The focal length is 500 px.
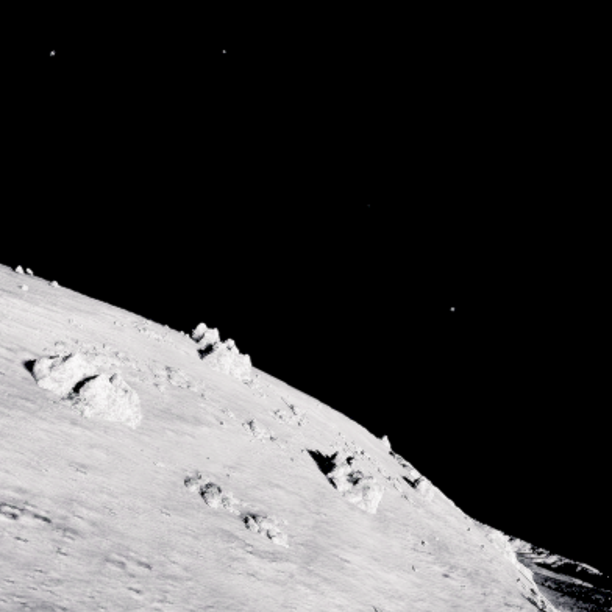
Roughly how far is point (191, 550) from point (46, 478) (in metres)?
6.89

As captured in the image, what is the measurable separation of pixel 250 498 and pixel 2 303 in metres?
27.2

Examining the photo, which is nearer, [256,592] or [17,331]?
[256,592]

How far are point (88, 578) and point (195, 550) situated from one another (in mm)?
6358

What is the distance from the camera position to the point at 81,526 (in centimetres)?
1751

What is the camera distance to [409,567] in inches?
1361

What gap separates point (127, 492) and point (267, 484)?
1371 cm

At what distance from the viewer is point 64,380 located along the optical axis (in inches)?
1169

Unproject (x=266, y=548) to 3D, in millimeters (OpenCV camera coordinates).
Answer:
(-2110, 12856, 24589)

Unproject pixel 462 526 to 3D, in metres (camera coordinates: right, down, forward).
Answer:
(21.67, 31.01, 66.85)

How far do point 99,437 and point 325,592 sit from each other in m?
14.7

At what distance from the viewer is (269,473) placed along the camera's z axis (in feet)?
119

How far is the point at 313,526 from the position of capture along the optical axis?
31.4 m

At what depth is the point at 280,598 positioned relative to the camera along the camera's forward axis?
20.5 m

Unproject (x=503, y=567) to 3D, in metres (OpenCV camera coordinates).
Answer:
(23.07, 30.91, 56.03)

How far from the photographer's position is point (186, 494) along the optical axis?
25.7 metres

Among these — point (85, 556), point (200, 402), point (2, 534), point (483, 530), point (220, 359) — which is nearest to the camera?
point (2, 534)

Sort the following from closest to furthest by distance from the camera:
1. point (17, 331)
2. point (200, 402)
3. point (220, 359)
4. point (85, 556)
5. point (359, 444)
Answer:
point (85, 556)
point (17, 331)
point (200, 402)
point (220, 359)
point (359, 444)

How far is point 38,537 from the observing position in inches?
610

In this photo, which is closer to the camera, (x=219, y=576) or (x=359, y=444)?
(x=219, y=576)

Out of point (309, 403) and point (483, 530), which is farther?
point (483, 530)

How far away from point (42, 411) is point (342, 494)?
85.5 ft

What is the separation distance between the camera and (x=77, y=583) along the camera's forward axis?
14.4m
